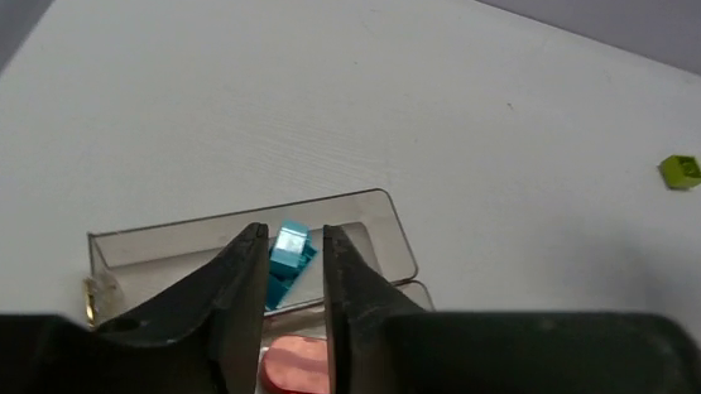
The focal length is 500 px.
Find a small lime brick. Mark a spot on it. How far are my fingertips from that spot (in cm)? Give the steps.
Where the fingertips would meet: pixel (294, 236), depth ≈ 14.9 cm
Small lime brick: pixel (682, 174), depth ≈ 54.7 cm
Ahead = object depth - fingertip depth = 54.7 - 14.9 = 39.8 cm
Right of the fingertips ≈ 41.9 cm
Down from the fingertips ≈ -2.3 cm
Total distance = sqrt(ahead^2 + right^2 + down^2) = sqrt(39.8^2 + 41.9^2 + (-2.3)^2) = 57.8 cm
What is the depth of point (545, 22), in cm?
66.2
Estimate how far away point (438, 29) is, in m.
0.609
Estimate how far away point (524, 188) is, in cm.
51.5
